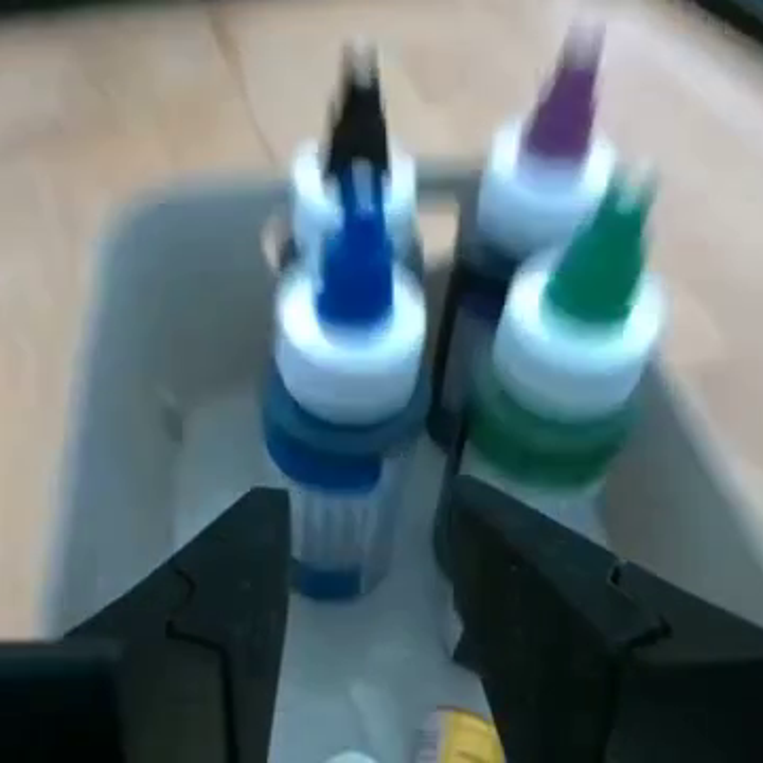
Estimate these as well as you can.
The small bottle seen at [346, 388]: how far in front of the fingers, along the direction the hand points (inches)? Around 0.9 in
